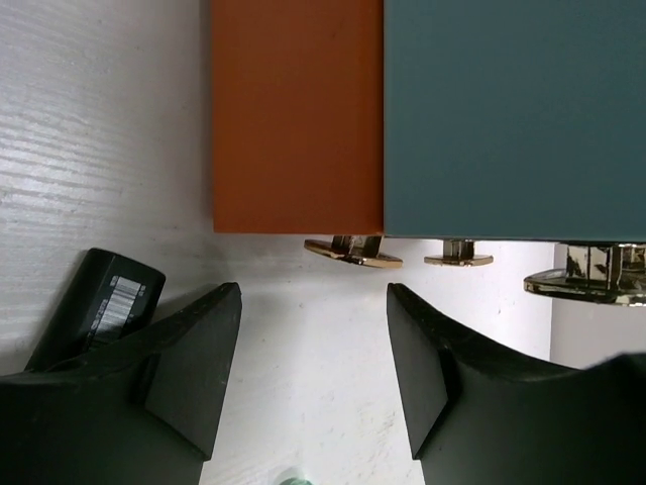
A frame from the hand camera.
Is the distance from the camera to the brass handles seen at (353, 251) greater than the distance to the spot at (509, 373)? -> yep
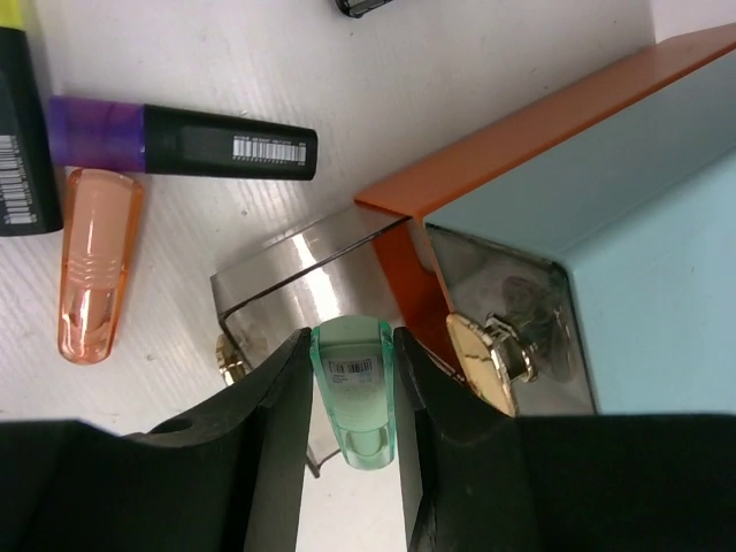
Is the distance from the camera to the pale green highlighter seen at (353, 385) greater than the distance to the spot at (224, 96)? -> nope
